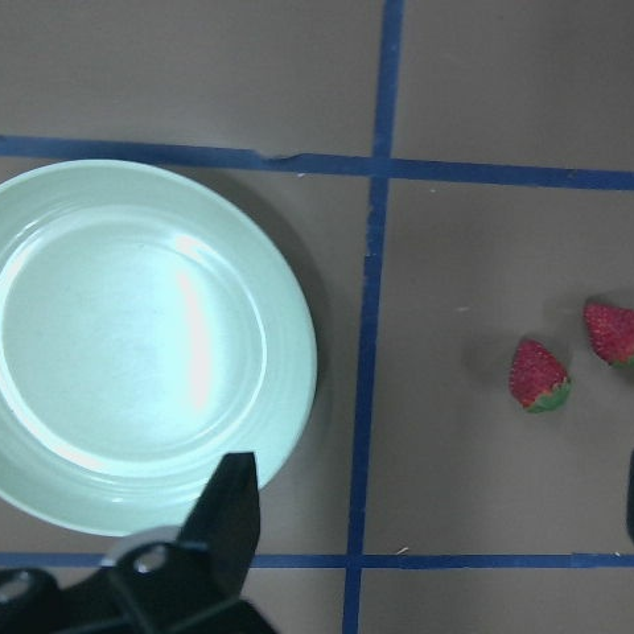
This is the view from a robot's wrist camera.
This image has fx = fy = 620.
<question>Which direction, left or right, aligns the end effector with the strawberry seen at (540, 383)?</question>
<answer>Right.</answer>
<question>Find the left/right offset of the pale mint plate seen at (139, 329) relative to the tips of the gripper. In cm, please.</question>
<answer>Left by 15.0 cm.</answer>
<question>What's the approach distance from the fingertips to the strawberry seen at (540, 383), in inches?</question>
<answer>Approximately 6.4 in.</answer>
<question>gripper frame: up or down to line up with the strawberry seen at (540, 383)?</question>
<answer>Down.</answer>
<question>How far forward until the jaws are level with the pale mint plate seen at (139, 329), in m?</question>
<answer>Approximately 0.163 m.</answer>
